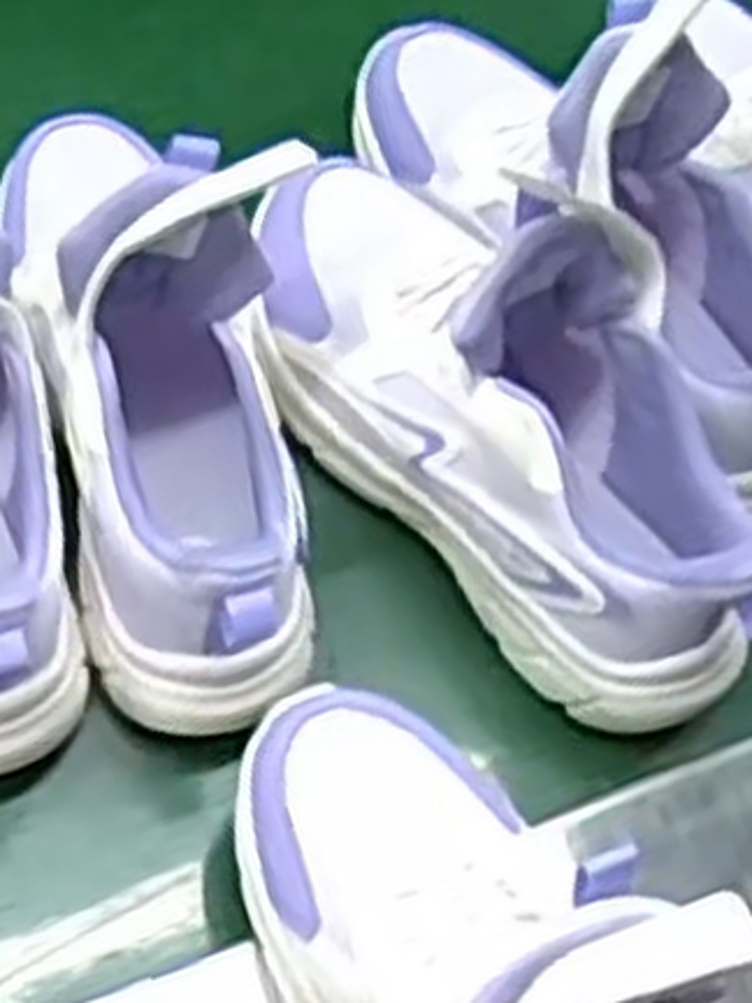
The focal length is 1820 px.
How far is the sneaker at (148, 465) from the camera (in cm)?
66.4
